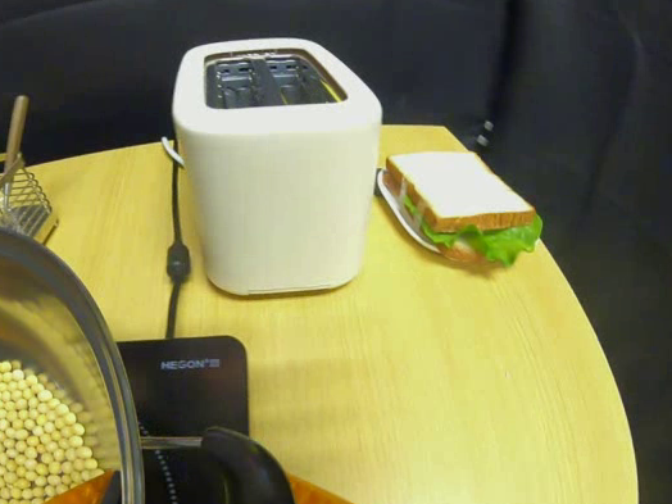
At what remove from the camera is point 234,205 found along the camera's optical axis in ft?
0.794

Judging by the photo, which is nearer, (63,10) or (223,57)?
(223,57)

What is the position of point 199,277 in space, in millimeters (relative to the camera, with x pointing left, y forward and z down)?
(113, 328, 24)

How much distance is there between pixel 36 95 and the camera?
0.501 m

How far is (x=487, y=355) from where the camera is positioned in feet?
0.955

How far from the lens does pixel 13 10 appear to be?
37.9 centimetres

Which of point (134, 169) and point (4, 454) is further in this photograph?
point (134, 169)

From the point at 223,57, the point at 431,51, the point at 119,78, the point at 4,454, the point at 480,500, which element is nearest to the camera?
the point at 4,454

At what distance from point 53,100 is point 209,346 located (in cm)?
58.9

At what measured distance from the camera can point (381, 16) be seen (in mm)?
595

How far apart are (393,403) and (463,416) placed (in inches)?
2.06

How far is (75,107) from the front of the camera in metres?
0.545

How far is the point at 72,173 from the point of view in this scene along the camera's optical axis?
1.512 ft

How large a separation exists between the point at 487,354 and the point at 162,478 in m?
0.242

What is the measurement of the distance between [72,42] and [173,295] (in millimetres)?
509

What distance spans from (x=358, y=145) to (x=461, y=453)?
21.9 cm

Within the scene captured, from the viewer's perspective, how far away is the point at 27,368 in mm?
154

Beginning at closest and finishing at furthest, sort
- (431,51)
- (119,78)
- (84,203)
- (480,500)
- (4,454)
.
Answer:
1. (4,454)
2. (480,500)
3. (84,203)
4. (119,78)
5. (431,51)

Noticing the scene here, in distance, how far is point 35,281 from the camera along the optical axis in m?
0.132

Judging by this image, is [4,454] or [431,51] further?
[431,51]

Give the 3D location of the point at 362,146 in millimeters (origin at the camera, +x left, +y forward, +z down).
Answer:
(-18, 230, -67)

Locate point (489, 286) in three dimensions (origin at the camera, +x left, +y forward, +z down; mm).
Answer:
(-135, 342, 29)

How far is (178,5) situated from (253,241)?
49.4 centimetres
